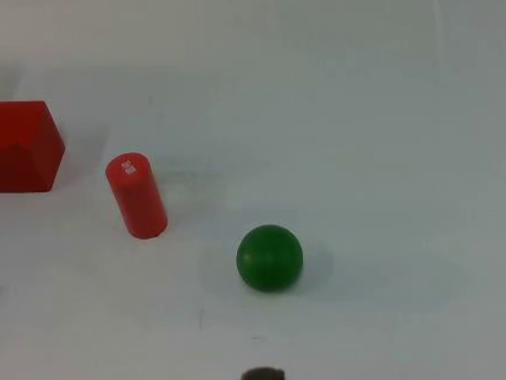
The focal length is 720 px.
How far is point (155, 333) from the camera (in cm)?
45.9
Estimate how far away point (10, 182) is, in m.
0.54
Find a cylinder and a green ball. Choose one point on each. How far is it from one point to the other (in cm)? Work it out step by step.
Cylinder: pixel (137, 195), depth ≈ 47.6 cm
Green ball: pixel (269, 256), depth ≈ 45.6 cm
Gap in the image plane ≈ 9.7 cm
Depth gap = 47.6 − 45.6 = 2.0 cm
Distance = √(gap in the image plane² + depth gap²) = √(9.7² + 2.0²) = 9.9 cm
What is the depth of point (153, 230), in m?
0.51
